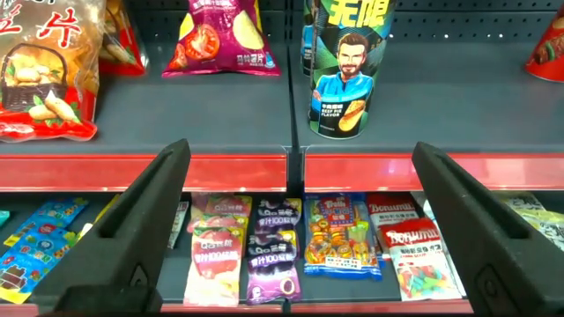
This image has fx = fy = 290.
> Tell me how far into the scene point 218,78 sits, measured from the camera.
404 millimetres.
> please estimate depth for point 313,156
288 millimetres.
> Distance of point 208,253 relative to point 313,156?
437 millimetres.
